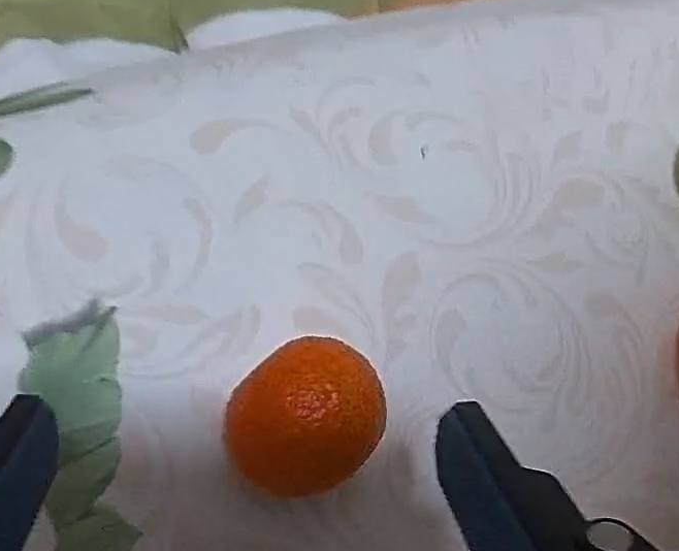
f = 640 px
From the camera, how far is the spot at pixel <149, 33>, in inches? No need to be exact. Close to 16 in.
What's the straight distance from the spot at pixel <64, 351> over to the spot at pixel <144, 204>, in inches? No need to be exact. My estimate is 2 in.
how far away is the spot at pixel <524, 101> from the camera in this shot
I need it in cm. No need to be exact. Its depth is about 22 cm.
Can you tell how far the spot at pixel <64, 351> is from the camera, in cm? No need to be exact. Close to 14 cm.
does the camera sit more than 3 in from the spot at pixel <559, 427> Yes.
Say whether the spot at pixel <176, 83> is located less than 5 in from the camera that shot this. No.
